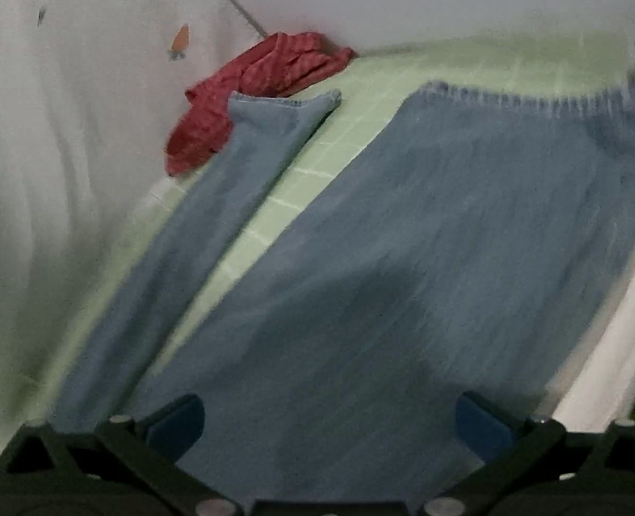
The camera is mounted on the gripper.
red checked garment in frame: true
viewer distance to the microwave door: not in the image
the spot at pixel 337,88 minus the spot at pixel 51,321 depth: -18.0 cm
